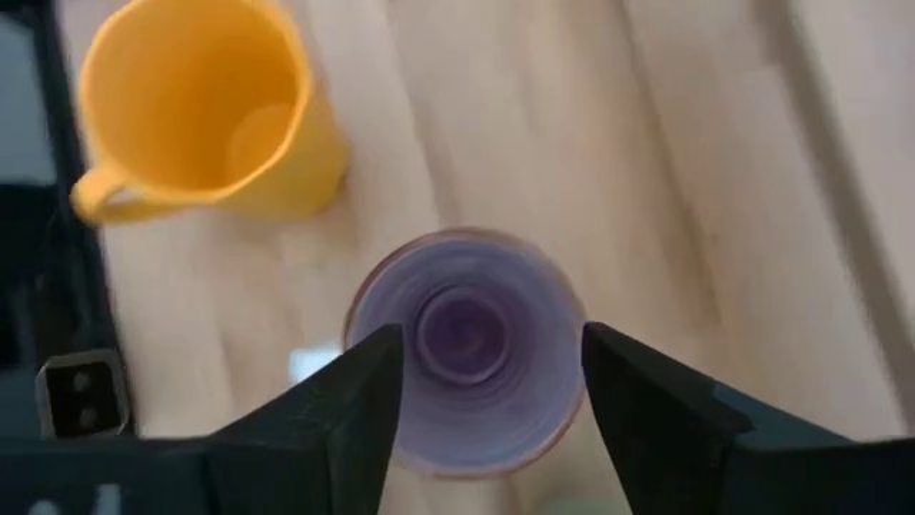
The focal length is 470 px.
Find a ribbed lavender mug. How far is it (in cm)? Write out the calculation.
Position in the image: (478, 298)
Edge pixels: (423, 237), (526, 463)
Size in the image = √((526 − 423)² + (463 − 237)²) = 248 px
Physical size ≈ 8.2 cm
Depth = focal length × physical size / size in the image = 470 × 8.2 / 248 = 15.5 cm
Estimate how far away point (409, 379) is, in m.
0.16
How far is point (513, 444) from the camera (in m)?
0.15
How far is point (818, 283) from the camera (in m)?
0.26
